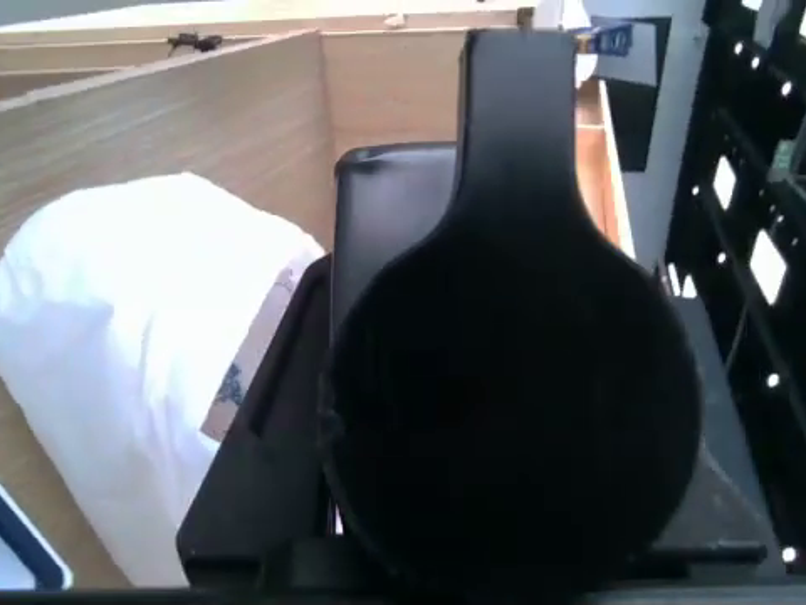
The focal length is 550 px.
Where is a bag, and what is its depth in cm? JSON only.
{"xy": [120, 296], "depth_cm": 29.2}
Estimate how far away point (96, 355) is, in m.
0.288
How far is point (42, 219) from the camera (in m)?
0.295
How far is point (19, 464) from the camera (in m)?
0.332
